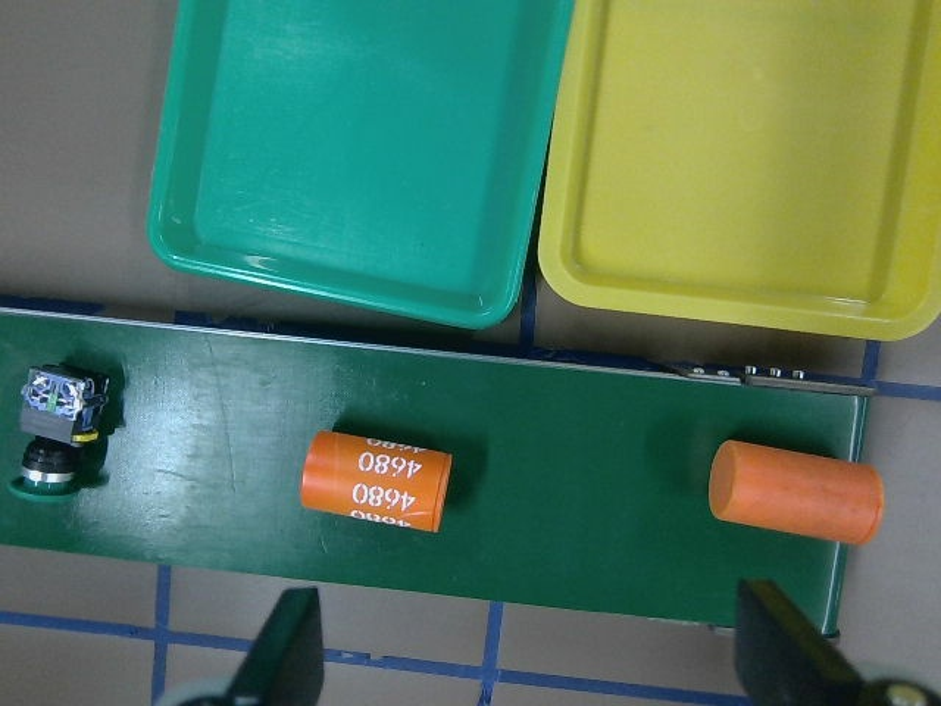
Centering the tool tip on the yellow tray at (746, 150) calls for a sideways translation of 0.17 m to the right.
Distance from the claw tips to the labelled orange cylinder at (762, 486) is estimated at 0.27 m.
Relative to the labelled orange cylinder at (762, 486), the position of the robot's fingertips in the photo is lower.
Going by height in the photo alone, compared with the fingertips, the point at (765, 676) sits lower.
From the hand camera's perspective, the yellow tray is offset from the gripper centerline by 0.16 m up.
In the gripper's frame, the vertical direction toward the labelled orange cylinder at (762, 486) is down.
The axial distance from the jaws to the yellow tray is 0.31 m.
